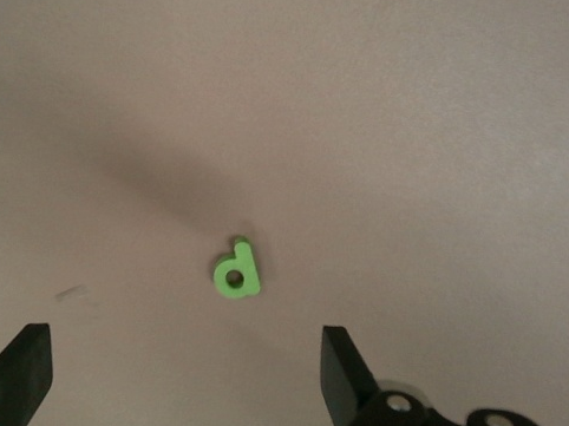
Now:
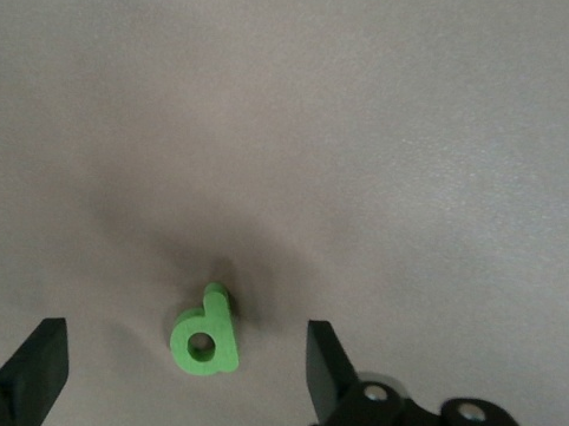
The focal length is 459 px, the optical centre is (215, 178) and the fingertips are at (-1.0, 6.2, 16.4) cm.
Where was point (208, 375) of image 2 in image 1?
[240, 297]
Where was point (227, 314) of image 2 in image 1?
[250, 256]
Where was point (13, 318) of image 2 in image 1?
[103, 265]
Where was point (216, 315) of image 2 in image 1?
[243, 257]
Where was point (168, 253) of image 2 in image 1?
[202, 215]
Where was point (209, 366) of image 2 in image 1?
[240, 291]
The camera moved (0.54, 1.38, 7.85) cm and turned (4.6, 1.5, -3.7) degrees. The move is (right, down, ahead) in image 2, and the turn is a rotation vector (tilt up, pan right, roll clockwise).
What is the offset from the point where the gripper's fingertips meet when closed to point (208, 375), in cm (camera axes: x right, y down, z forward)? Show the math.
Same point in image 1: (240, 297)
Lens distortion: small
Without the rotation = (240, 297) rotated by (-4.6, -1.5, 3.7) degrees = (219, 338)
Disparity in y = 338 - 375 = -37 px
Pixels from centre = 338 - 178 = 160 px
Depth = (focal length × move down - pixels from centre × move ahead) / disparity = (459 × 1.38 - 160 × 7.85) / (-37) = (633.42 - 1256) / (-37) = -622.58 / (-37) = 16.8 cm
Right of the camera = (x - centre x) × depth / focal length = (208 - 215) × 16.8 / 459 = -0.3 cm
Down from the camera = (y - centre y) × depth / focal length = (375 - 178) × 16.8 / 459 = 7.2 cm
Offset = (right, down, depth) - fingertips = (-0.3, 7.2, 16.8) - (-1.0, 6.2, 16.4) = (0.7, 1.0, 0.4) cm
Between the fingers? maybe
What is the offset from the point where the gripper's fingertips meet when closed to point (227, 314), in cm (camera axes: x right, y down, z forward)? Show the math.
Same point in image 1: (250, 256)
Lens distortion: small
Without the rotation = (250, 256) rotated by (-4.6, -1.5, 3.7) degrees = (232, 296)
Disparity in y = 296 - 314 = -18 px
Pixels from centre = 296 - 178 = 118 px
Depth = (focal length × move down - pixels from centre × move ahead) / disparity = (459 × 1.38 - 118 × 7.85) / (-18) = (633.42 - 926.3) / (-18) = -292.88 / (-18) = 16.3 cm
Right of the camera = (x - centre x) × depth / focal length = (227 - 215) × 16.3 / 459 = 0.4 cm
Down from the camera = (y - centre y) × depth / focal length = (314 - 178) × 16.3 / 459 = 4.8 cm
Offset = (right, down, depth) - fingertips = (0.4, 4.8, 16.3) - (-1.0, 6.2, 16.4) = (1.4, -1.4, -0.1) cm
Between the fingers? maybe
